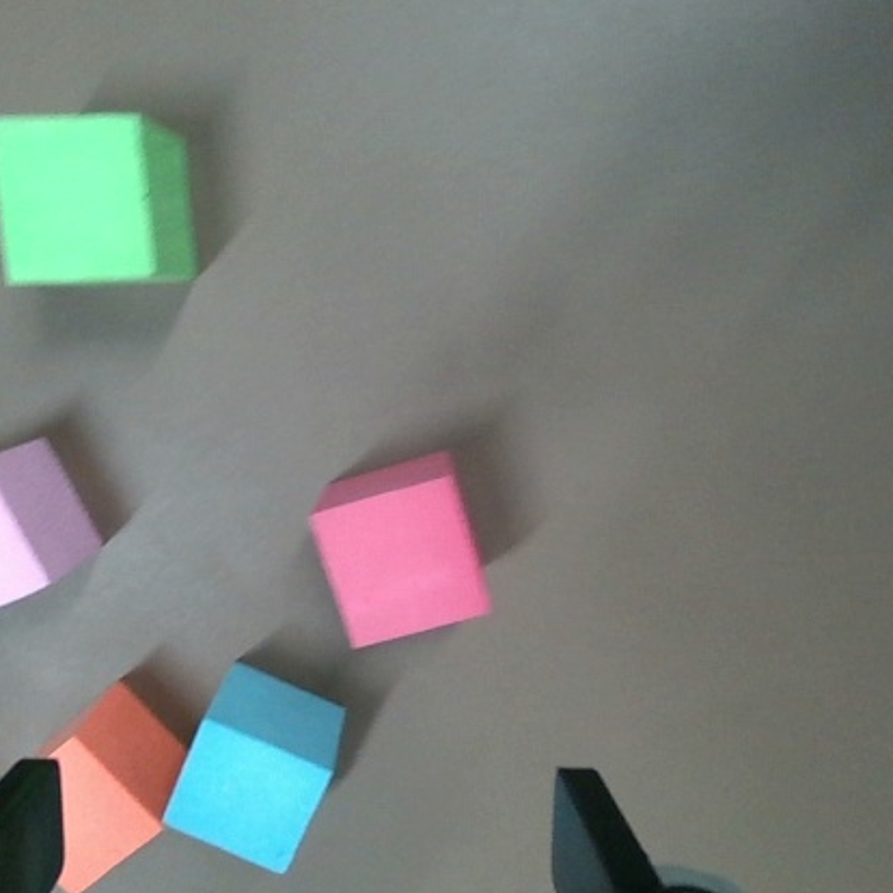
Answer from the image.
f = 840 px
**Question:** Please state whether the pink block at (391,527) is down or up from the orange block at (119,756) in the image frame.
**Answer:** Up.

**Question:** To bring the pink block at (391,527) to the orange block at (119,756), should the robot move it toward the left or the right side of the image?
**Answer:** Left.

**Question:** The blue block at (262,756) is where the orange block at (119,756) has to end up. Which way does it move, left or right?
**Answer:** Right.

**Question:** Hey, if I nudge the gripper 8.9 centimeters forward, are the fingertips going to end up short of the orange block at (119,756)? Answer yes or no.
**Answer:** Yes.

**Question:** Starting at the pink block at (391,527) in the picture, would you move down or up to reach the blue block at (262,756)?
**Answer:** Down.

